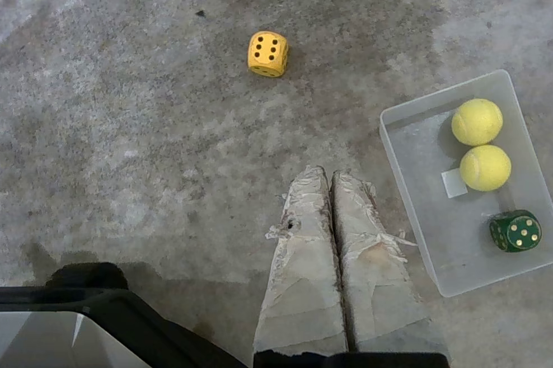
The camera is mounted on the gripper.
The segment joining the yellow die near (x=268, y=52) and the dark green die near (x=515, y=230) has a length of 42.9 cm.
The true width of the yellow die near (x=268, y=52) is 5.6 cm.
